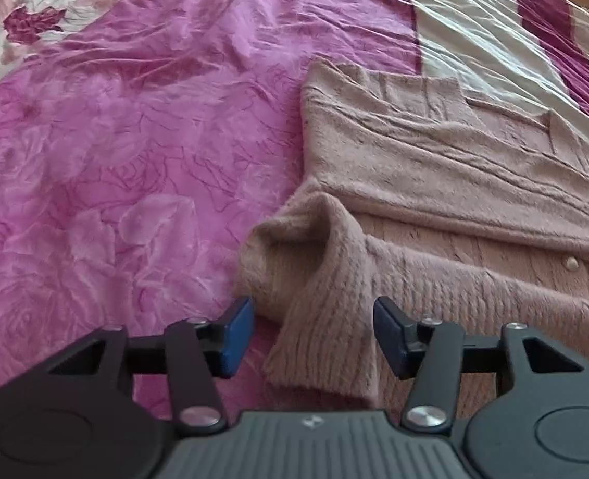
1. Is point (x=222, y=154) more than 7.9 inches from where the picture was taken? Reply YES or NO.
YES.
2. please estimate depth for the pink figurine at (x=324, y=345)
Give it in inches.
Not in frame.
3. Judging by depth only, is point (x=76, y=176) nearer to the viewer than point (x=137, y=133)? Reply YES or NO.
YES.
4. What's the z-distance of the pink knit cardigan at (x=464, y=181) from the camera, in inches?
11.0 inches.
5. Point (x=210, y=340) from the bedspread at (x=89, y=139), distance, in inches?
8.8 inches.
